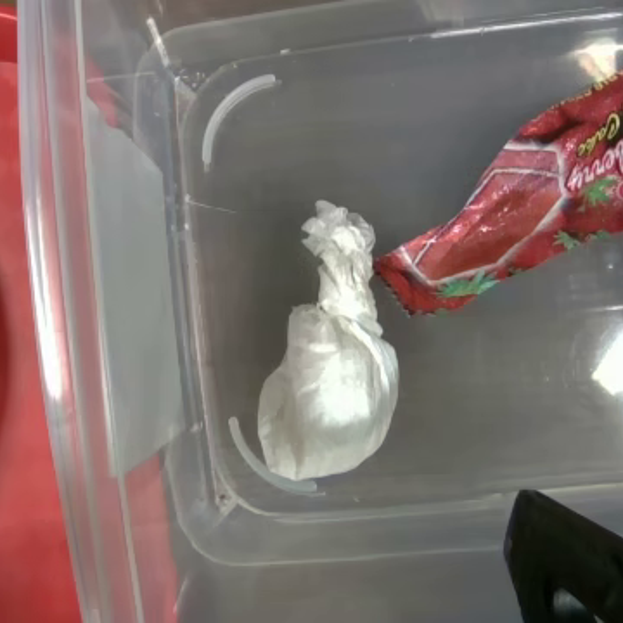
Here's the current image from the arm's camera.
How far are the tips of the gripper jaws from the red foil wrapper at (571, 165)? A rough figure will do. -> 0.16 meters
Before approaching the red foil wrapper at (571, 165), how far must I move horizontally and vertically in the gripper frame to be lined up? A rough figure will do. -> 0.11 meters to the right; 0.04 meters up
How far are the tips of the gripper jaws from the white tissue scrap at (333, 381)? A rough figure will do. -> 0.07 meters
